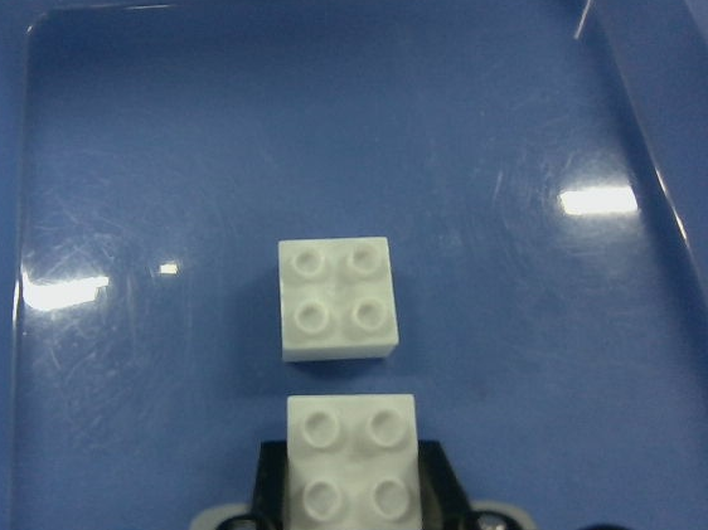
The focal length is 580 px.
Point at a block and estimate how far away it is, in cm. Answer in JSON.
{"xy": [353, 480], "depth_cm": 13.7}
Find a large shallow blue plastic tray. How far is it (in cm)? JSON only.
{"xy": [112, 122], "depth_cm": 20.3}
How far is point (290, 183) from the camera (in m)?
0.197
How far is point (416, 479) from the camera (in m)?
0.136
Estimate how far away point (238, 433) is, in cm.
16.9
